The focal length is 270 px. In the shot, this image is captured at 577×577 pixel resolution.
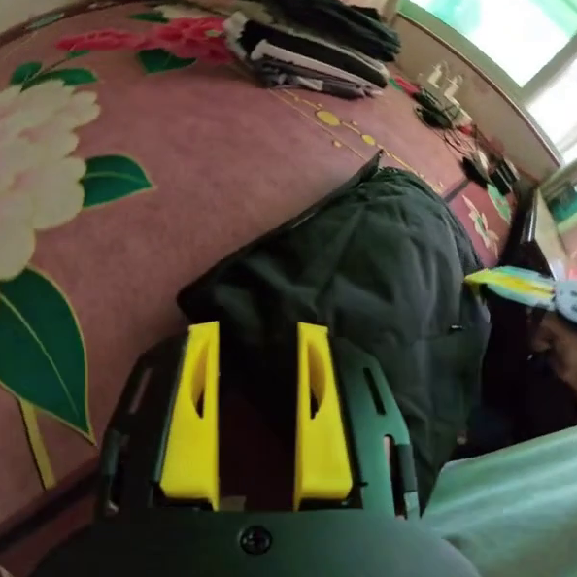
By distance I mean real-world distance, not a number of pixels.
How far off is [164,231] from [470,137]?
1313mm

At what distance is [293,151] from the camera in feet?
1.544

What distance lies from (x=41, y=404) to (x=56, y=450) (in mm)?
48

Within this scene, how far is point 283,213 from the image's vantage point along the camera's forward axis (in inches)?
15.57

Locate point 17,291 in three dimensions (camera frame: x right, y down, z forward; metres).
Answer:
(-0.301, -0.009, 0.213)

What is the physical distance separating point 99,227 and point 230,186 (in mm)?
188

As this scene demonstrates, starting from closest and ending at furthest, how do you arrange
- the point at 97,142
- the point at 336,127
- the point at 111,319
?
the point at 111,319 → the point at 97,142 → the point at 336,127

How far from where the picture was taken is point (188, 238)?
0.321m

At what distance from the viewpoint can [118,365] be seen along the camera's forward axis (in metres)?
0.230

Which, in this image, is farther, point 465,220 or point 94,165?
point 465,220

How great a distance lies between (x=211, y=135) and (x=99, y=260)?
287 millimetres

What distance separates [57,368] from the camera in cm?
20.2

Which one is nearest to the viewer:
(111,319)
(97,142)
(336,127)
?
(111,319)

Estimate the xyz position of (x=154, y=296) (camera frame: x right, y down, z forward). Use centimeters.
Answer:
(-14.4, 0.6, 27.5)

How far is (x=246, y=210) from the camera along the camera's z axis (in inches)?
14.62

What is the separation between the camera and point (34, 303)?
21.7 centimetres

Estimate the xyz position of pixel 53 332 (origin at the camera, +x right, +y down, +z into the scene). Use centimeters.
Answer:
(-24.1, 3.7, 21.4)

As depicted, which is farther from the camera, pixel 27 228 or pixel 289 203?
pixel 289 203

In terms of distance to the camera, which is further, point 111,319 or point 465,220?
point 465,220

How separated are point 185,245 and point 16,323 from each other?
21.7 centimetres

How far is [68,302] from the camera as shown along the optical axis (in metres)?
0.233

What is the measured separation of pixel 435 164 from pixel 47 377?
0.909 m

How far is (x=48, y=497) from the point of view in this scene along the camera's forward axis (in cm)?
14.2
